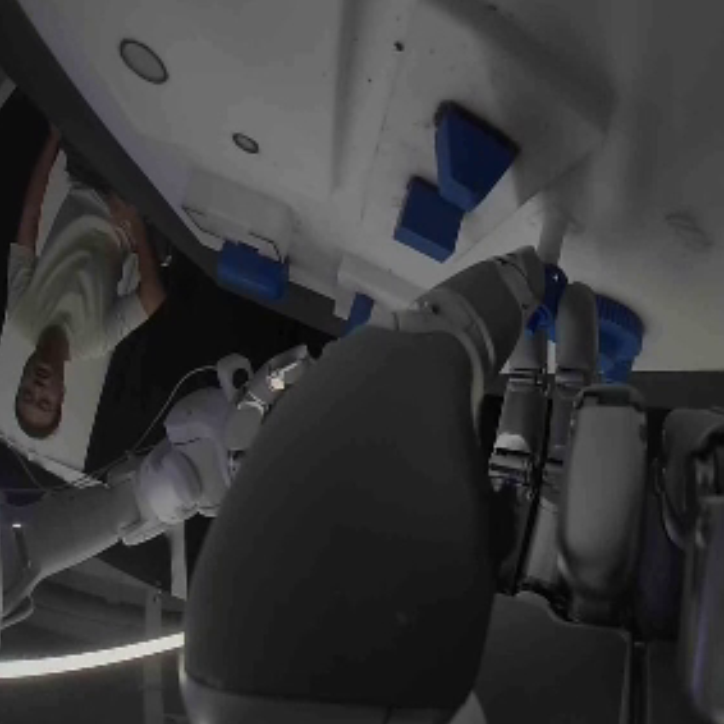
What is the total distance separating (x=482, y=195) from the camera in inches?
3.21

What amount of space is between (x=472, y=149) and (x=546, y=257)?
55 millimetres

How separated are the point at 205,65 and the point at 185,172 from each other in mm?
128

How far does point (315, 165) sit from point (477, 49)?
0.085 meters

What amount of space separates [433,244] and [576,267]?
2.84 inches

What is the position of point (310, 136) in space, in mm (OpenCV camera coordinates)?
(-21, -65, 118)

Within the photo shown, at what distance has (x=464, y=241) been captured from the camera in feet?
0.471

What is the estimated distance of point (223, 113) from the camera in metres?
0.122

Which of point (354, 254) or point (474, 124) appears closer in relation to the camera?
point (474, 124)

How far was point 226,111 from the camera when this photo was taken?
0.120 metres

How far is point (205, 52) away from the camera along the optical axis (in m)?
0.092

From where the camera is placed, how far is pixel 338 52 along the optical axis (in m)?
0.080

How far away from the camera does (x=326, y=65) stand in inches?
3.33

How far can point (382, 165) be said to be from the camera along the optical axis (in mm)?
117

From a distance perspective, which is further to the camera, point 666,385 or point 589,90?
point 666,385

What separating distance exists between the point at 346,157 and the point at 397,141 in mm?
40

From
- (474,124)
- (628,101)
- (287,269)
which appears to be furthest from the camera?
(287,269)

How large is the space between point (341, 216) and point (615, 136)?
0.477ft

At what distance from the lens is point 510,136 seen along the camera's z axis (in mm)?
80

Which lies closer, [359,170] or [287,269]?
[359,170]

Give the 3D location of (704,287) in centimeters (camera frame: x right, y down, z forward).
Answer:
(13.3, -2.7, 9.0)

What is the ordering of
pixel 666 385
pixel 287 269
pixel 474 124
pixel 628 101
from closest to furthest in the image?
1. pixel 628 101
2. pixel 474 124
3. pixel 666 385
4. pixel 287 269

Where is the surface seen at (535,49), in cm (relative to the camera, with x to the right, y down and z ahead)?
(3.7, -6.0, 6.2)
